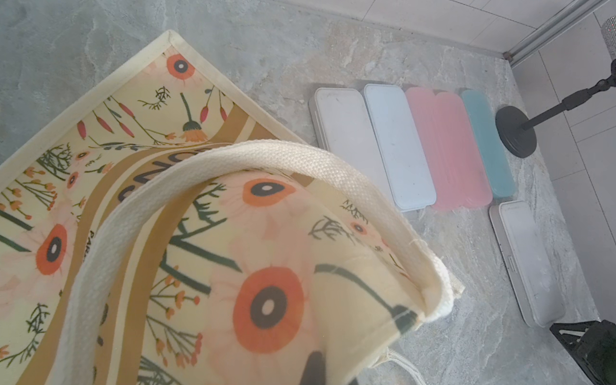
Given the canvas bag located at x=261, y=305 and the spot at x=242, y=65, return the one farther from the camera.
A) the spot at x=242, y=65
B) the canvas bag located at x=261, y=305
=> A
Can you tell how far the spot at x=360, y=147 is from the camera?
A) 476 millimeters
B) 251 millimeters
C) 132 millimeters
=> A
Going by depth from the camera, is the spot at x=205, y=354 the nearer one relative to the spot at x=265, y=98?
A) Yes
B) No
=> A
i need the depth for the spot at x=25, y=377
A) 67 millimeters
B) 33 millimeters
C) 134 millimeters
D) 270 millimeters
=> D
